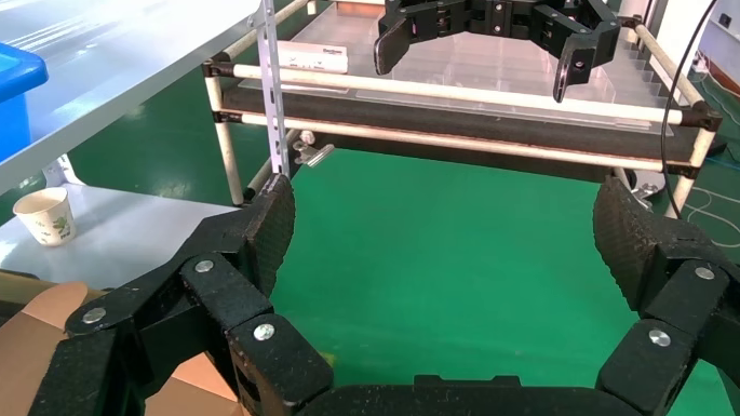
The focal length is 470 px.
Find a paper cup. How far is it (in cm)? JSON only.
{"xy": [48, 216], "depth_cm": 76.3}
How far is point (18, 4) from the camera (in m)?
0.502
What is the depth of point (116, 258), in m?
0.780
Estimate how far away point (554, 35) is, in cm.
28.7
